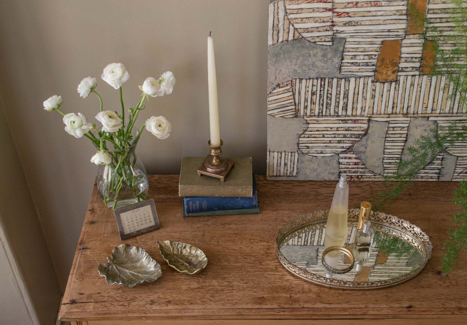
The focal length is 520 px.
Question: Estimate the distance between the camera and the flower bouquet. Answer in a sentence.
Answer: Looking through the camera, the flower bouquet is about 43.8 inches away.

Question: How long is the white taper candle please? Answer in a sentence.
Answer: The object referred to as the white taper candle is roughly 9.2 inches long.

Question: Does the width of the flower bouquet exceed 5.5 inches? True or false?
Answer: True

